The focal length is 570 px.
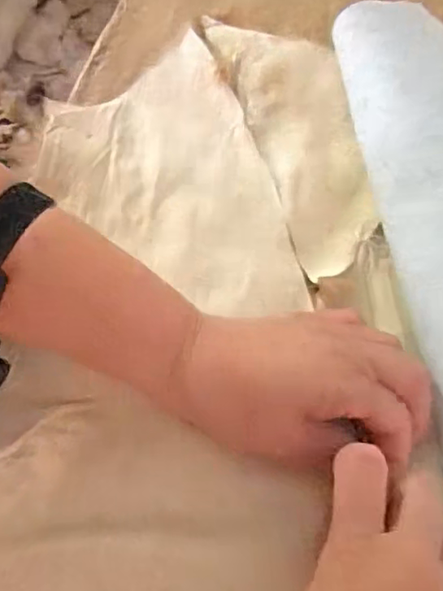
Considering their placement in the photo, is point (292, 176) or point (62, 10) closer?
point (292, 176)

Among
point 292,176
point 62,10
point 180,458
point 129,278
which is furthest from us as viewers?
point 62,10

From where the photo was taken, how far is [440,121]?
36.9 cm

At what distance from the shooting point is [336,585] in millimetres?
252

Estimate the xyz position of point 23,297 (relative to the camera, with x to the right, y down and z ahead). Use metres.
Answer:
(-0.091, 0.000, 0.259)

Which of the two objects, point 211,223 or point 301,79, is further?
point 301,79

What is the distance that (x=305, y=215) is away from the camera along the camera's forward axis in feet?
1.234

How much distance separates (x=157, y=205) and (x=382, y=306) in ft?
0.524

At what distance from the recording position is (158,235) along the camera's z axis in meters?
0.364

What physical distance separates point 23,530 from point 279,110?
310 millimetres

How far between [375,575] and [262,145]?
0.267 meters

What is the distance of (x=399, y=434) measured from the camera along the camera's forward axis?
0.307m

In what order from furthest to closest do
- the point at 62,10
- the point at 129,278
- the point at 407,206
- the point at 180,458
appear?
1. the point at 62,10
2. the point at 407,206
3. the point at 180,458
4. the point at 129,278

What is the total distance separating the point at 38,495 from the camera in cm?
29.7

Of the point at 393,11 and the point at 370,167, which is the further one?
the point at 393,11

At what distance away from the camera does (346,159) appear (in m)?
0.394

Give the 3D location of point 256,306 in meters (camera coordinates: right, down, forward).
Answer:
(0.021, 0.006, 0.356)

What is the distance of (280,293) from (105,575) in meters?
0.182

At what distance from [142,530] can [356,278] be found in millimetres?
189

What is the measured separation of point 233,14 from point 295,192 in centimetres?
17.6

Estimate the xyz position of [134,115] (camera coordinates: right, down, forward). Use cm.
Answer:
(-6.3, -13.0, 39.5)

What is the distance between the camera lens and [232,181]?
1.267 ft

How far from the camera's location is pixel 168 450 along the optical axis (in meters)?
0.318
